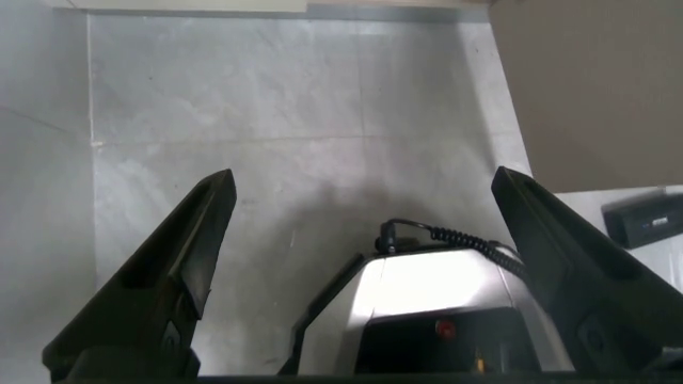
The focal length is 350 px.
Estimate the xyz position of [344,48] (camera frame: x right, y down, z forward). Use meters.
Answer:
(0.012, -0.336, 0.779)

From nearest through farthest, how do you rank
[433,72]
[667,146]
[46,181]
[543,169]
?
[667,146], [46,181], [543,169], [433,72]

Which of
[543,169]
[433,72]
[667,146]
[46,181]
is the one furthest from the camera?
[433,72]

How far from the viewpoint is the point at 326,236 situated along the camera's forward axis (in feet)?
2.49

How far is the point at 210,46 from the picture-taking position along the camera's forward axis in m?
0.73

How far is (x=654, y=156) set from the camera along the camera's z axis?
46.5 cm

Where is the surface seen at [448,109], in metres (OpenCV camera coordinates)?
(0.258, -0.208, 0.813)

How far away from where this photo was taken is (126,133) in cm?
70.5

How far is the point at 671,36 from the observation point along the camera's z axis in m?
0.41

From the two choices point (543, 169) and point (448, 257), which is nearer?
point (448, 257)

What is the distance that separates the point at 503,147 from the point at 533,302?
40.8 cm

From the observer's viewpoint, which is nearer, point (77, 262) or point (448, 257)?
point (448, 257)

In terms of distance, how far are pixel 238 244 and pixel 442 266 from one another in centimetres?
42.1

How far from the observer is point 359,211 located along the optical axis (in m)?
0.77

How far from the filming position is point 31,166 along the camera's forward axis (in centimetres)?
54.0

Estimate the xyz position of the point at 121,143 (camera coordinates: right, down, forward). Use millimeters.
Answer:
(-444, -111, 703)

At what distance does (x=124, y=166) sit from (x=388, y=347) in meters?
0.62

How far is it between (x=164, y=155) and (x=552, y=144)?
2.486 feet

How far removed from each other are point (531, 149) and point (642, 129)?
0.717 ft

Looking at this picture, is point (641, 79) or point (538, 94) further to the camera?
point (538, 94)

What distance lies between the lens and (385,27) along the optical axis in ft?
2.61

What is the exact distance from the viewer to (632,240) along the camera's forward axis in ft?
2.67

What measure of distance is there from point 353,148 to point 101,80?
53.6cm
